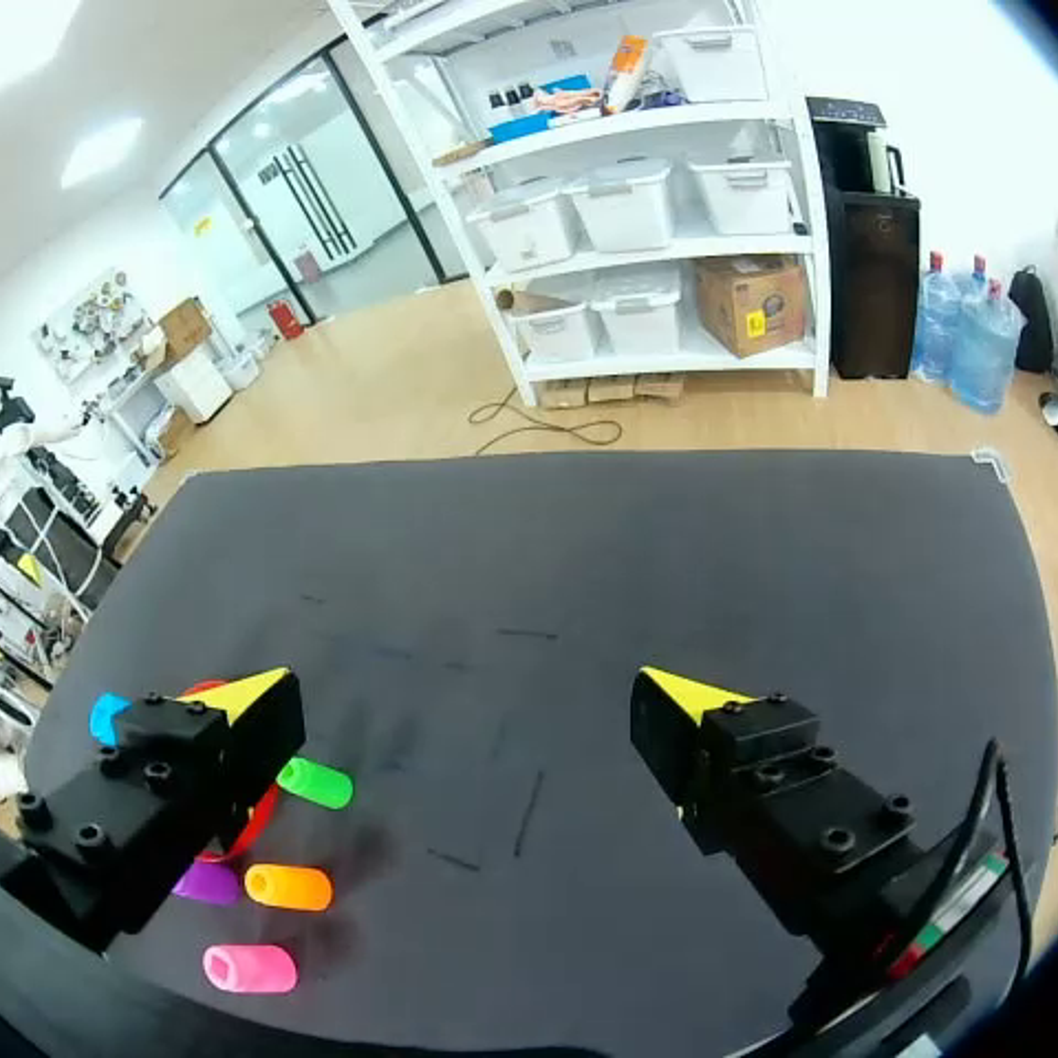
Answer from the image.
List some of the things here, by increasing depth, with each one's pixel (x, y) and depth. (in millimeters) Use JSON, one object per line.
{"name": "orange plastic cup", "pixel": [267, 884], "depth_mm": 188}
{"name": "white storage bin", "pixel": [741, 197], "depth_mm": 889}
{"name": "white storage bin", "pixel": [622, 206], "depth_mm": 1038}
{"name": "white metal shelf", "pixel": [693, 234], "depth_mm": 1086}
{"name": "cardboard box", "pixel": [757, 305], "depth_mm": 1116}
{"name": "white storage bin", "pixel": [525, 225], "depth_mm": 1192}
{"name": "white storage bin", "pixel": [638, 307], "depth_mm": 1328}
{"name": "white metal shelf", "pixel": [699, 351], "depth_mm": 1354}
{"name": "cardboard box", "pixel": [668, 386], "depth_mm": 1470}
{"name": "white storage bin", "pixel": [554, 333], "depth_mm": 1526}
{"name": "cardboard box", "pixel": [605, 389], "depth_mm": 1598}
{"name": "cardboard box", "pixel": [556, 393], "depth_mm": 1760}
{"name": "cardboard box", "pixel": [186, 325], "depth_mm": 3363}

